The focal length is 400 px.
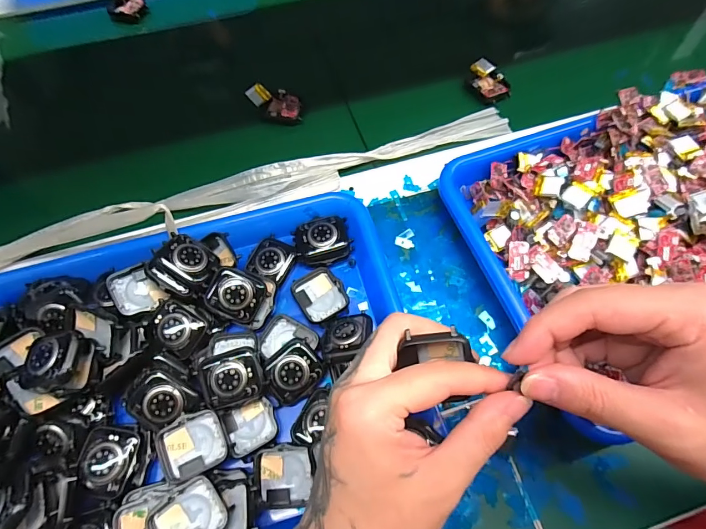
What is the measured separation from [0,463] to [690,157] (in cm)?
54.4

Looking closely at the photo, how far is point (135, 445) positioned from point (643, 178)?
1.402ft

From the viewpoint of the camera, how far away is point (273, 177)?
37.1cm

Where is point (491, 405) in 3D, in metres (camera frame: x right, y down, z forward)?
(0.065, 0.066, 0.186)

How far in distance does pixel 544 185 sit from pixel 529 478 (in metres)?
0.230

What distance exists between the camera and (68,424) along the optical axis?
10.55 inches

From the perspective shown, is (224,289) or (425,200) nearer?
(224,289)

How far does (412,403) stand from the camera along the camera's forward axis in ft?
0.583

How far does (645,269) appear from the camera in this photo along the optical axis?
29.6cm

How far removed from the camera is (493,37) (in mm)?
1129

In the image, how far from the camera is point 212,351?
0.299 metres

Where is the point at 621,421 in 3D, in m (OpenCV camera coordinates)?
(0.113, 0.066, 0.167)

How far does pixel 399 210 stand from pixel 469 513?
0.246 meters

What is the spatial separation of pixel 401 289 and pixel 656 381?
190 millimetres

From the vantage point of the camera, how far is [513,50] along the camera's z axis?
1.166 m

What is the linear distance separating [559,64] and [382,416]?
163.2cm

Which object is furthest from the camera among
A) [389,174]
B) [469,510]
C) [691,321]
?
[389,174]

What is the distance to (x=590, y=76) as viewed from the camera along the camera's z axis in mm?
1318

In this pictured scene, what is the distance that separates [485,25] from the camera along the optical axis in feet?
3.627

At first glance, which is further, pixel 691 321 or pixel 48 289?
pixel 48 289

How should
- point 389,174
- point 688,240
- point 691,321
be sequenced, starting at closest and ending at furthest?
point 691,321 → point 688,240 → point 389,174

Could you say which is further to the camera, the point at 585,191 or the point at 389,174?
the point at 389,174

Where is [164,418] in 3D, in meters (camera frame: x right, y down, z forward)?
(-0.129, 0.105, 0.272)
